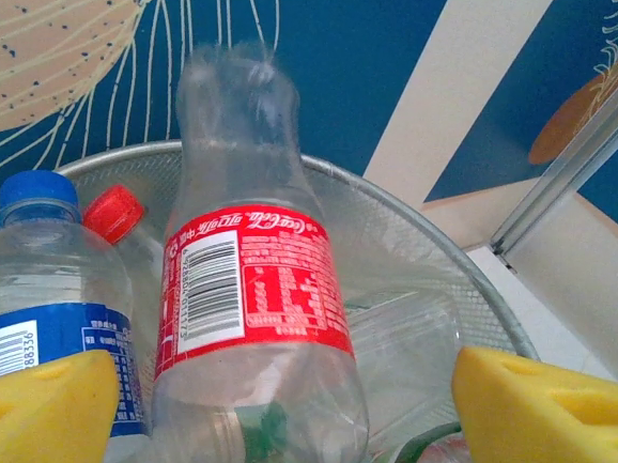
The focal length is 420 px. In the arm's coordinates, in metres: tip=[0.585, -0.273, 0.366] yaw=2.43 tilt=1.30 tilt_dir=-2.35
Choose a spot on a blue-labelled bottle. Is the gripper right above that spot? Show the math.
Blue-labelled bottle: at (35, 302)
Spot straight below the gripper: (267, 406)
Offset right in the image ≈ -0.071 m
Offset up in the image ≈ 0.032 m
Image right, in the arm's axes = (cos(yaw), sin(yaw)) = (cos(2.43), sin(2.43)) = (-0.757, 0.653)
Image up, in the arm's axes = (-sin(yaw), cos(yaw)) = (-0.653, -0.757)
Move = offset right × image right + offset up × image up = -0.071 × (-0.757, 0.653) + 0.032 × (-0.653, -0.757) = (0.033, -0.071) m
Target = tip + move = (0.585, -0.273) + (0.033, -0.071) = (0.618, -0.344) m
Length of the move = √(0.033² + (-0.071)²) = 0.078 m
Lined up (within 0.02 m)? 0.078 ≥ 0.02, so no
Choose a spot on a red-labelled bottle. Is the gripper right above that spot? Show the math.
Red-labelled bottle: at (250, 302)
Spot straight below the gripper: (267, 406)
Offset right in the image ≈ -0.007 m
Offset up in the image ≈ 0.026 m
Image right, in the arm's axes = (cos(yaw), sin(yaw)) = (cos(2.43), sin(2.43)) = (-0.757, 0.653)
Image up, in the arm's axes = (-sin(yaw), cos(yaw)) = (-0.653, -0.757)
Move = offset right × image right + offset up × image up = -0.007 × (-0.757, 0.653) + 0.026 × (-0.653, -0.757) = (-0.012, -0.024) m
Target = tip + move = (0.585, -0.273) + (-0.012, -0.024) = (0.573, -0.297) m
Length of the move = √((-0.012)² + (-0.024)²) = 0.027 m
Lined up (within 0.02 m)? 0.027 ≥ 0.02, so no
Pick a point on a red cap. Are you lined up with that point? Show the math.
Red cap: at (111, 212)
Spot straight below the gripper: (267, 406)
Offset right in the image ≈ -0.067 m
Offset up in the image ≈ 0.096 m
Image right, in the arm's axes = (cos(yaw), sin(yaw)) = (cos(2.43), sin(2.43)) = (-0.757, 0.653)
Image up, in the arm's axes = (-sin(yaw), cos(yaw)) = (-0.653, -0.757)
Move = offset right × image right + offset up × image up = -0.067 × (-0.757, 0.653) + 0.096 × (-0.653, -0.757) = (-0.012, -0.116) m
Target = tip + move = (0.585, -0.273) + (-0.012, -0.116) = (0.573, -0.389) m
Length of the move = √((-0.012)² + (-0.116)²) = 0.117 m
Lined up (within 0.02 m)? 0.117 ≥ 0.02, so no
